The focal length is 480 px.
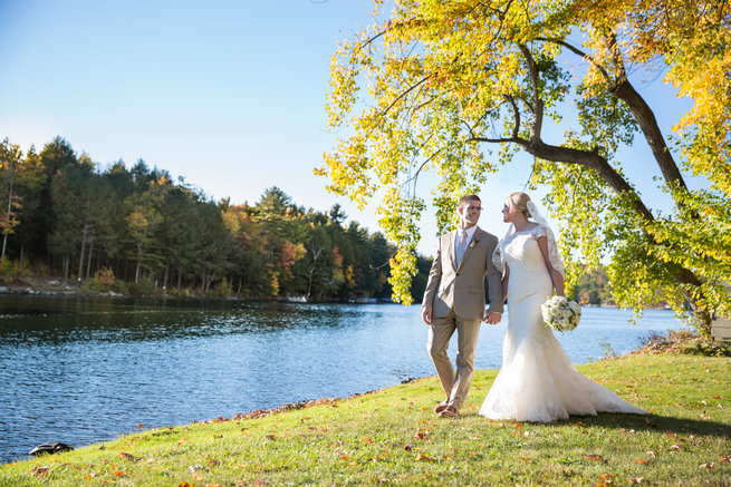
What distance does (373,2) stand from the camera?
38.8 ft

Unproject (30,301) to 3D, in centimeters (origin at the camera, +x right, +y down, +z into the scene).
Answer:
(-2615, 453, 3766)

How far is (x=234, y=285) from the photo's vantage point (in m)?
73.6

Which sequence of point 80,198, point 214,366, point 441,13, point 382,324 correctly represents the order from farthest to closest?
point 80,198
point 382,324
point 214,366
point 441,13

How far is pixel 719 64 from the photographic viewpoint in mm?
9492

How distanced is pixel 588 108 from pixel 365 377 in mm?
11896

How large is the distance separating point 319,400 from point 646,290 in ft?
27.7

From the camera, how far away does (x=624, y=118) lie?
13.8m

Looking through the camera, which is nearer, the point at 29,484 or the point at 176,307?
the point at 29,484

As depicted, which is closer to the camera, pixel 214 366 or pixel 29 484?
pixel 29 484

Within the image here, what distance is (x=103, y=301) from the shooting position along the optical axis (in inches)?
1743

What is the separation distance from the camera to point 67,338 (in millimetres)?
22172

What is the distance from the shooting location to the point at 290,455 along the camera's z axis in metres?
4.62

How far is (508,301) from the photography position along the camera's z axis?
6.06 meters

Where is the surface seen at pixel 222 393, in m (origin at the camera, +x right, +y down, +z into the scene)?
(-4.29, 4.53, 14.49)

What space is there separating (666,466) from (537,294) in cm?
227

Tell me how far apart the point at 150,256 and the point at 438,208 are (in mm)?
57547

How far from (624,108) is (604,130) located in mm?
766

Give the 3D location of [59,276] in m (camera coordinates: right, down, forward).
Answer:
(-35.32, 3.87, 55.69)

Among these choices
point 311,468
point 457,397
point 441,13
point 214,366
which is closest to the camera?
point 311,468

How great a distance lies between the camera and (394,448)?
461 centimetres

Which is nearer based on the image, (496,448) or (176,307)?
(496,448)

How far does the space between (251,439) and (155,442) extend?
2.58m
